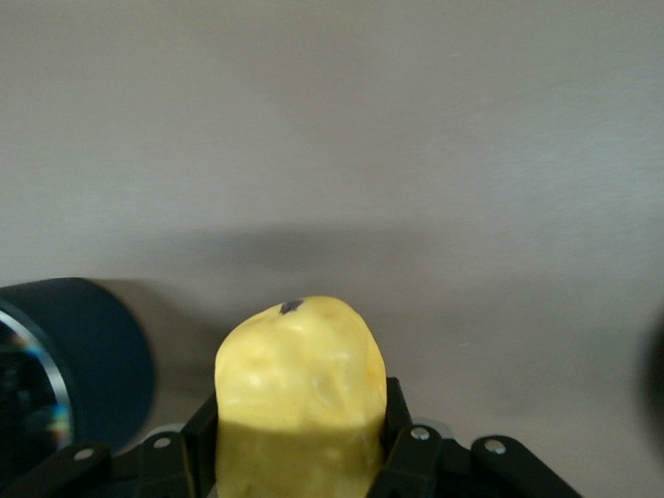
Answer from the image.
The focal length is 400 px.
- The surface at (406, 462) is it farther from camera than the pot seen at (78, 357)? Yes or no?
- no
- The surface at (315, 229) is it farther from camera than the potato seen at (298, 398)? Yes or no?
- yes
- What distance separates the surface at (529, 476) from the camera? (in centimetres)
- approx. 9.3 centimetres
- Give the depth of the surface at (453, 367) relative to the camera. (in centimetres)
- approx. 27.6 centimetres
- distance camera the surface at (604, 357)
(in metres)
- approx. 0.254 metres
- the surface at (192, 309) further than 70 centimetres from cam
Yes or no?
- no
